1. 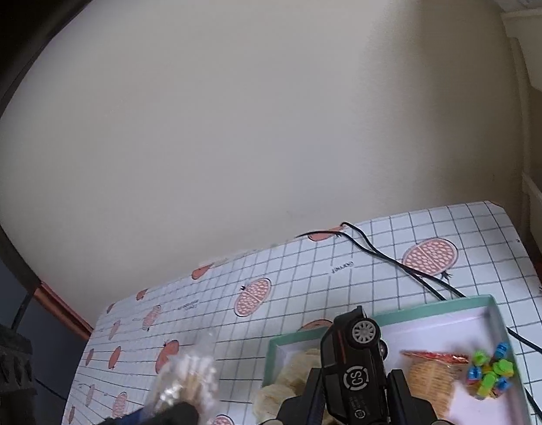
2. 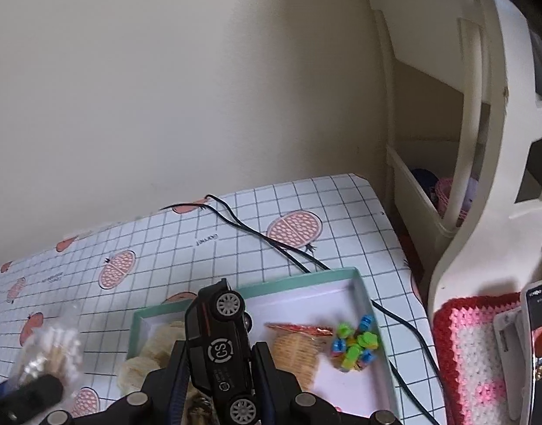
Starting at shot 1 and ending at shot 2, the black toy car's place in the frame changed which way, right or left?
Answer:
left
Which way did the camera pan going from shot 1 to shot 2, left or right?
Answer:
right
